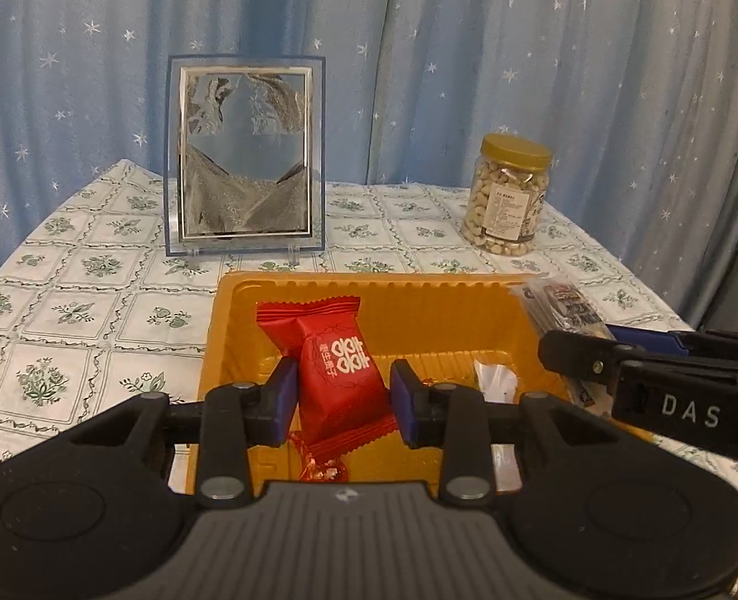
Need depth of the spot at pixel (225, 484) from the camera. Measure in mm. 62mm
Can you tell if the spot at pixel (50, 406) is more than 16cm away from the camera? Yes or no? yes
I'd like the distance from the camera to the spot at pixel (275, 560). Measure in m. 0.047m
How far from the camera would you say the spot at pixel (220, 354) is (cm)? 24.0cm
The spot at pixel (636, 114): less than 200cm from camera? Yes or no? yes
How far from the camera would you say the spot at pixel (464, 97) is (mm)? 703mm
